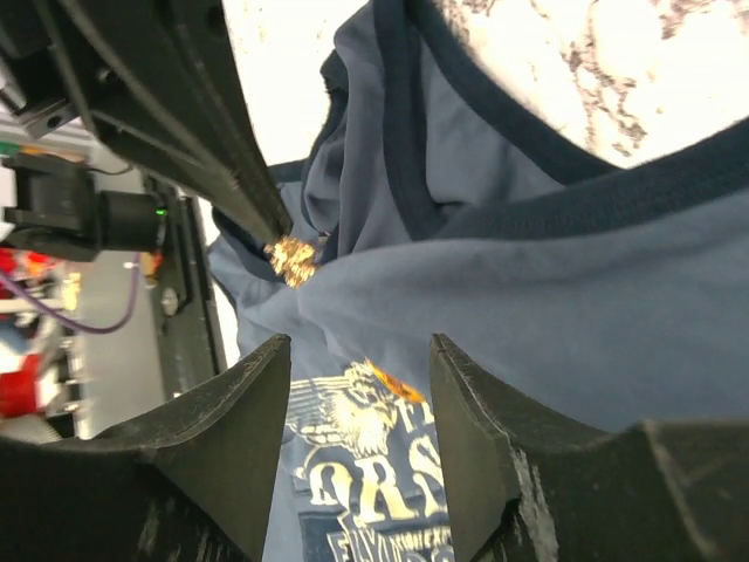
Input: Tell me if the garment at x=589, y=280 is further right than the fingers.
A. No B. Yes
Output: B
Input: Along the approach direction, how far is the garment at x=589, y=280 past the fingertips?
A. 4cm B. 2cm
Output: B
